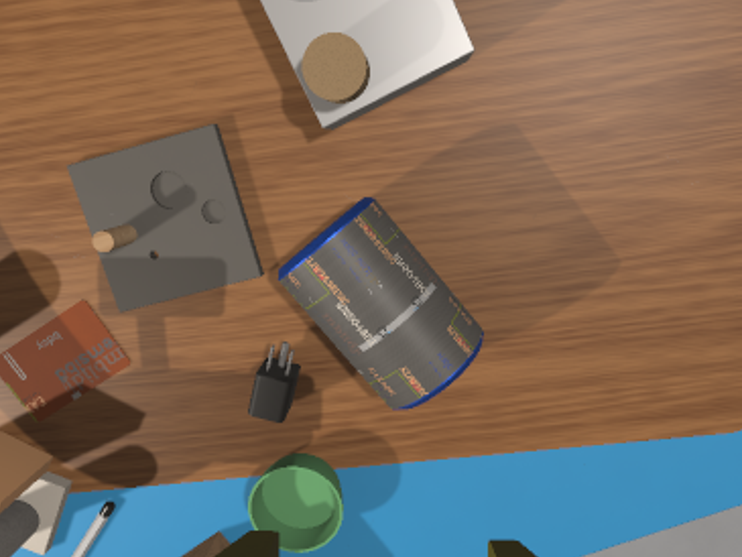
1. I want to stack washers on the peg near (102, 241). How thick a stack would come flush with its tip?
3.3 cm
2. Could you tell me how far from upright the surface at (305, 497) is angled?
90 degrees
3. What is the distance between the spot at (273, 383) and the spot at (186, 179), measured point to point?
13.9 cm
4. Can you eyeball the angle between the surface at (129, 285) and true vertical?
90 degrees
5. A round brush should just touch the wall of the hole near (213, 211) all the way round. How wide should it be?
1.6 cm
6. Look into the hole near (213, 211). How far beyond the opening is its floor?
0.3 cm
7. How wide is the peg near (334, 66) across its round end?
3.2 cm
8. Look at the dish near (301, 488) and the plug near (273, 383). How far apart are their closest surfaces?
3.3 cm
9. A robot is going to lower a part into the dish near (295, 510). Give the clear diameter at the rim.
6.0 cm
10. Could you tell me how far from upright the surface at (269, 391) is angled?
89 degrees
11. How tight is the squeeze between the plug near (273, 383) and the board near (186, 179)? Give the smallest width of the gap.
4.4 cm
